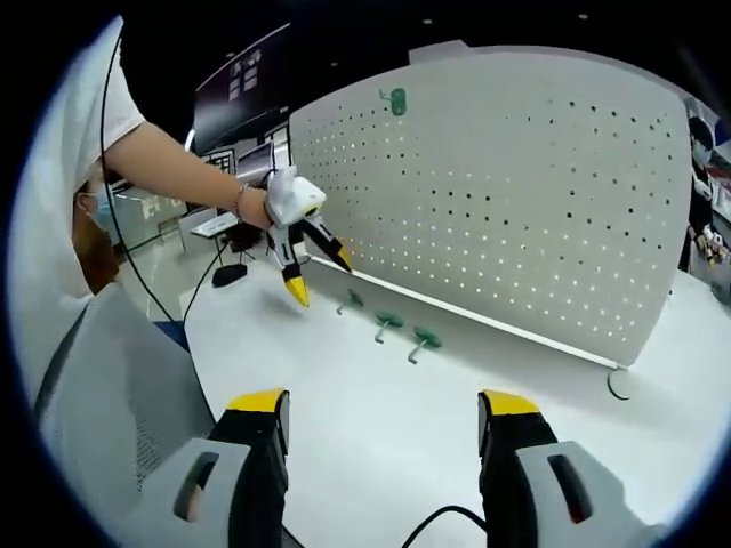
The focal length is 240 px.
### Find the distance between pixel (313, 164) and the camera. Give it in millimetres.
457 mm

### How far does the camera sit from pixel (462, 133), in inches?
9.6 in

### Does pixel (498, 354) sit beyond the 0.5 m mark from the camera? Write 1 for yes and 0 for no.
0

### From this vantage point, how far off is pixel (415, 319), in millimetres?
358 mm

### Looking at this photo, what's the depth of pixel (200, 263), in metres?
2.589 m

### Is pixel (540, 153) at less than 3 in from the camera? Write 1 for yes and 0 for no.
0

